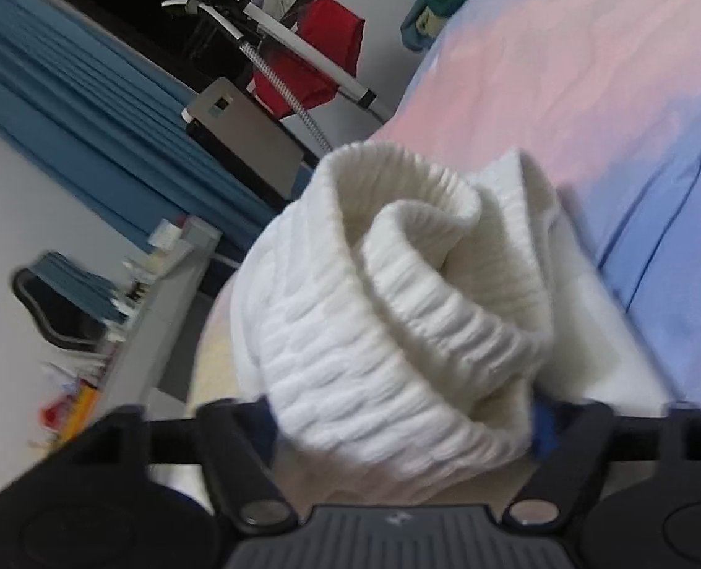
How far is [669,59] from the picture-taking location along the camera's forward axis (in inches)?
8.29

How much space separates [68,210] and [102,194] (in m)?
0.222

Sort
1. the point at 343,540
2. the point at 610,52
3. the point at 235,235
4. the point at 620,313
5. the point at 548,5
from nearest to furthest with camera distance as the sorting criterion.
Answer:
the point at 343,540 → the point at 620,313 → the point at 610,52 → the point at 548,5 → the point at 235,235

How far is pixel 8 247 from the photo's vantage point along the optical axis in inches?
70.87

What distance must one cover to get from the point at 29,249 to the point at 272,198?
5.013ft

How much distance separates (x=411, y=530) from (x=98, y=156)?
2.510 m

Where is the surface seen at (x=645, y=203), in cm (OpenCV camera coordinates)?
(14.3, -4.0, 18.9)

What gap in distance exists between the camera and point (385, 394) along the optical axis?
9.4cm

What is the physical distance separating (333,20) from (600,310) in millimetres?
1405

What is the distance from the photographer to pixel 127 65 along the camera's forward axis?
1.748m

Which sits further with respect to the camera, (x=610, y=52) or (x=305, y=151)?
(x=305, y=151)

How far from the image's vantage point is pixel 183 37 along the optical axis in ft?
6.577

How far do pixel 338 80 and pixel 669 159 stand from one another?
1.127 metres

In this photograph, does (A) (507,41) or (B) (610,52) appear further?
(A) (507,41)

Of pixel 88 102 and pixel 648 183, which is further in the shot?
pixel 88 102

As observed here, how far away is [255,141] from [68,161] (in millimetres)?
1472

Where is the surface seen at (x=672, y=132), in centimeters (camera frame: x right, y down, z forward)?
(16.8, -8.1, 19.0)

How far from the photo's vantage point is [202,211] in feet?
7.227

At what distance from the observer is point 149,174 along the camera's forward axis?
210.9cm

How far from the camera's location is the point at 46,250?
1960 millimetres

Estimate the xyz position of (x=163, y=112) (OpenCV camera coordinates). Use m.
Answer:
(-0.880, -0.777, 1.890)

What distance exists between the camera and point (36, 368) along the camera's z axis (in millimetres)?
1662

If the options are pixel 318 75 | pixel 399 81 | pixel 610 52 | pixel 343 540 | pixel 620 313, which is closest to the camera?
pixel 343 540
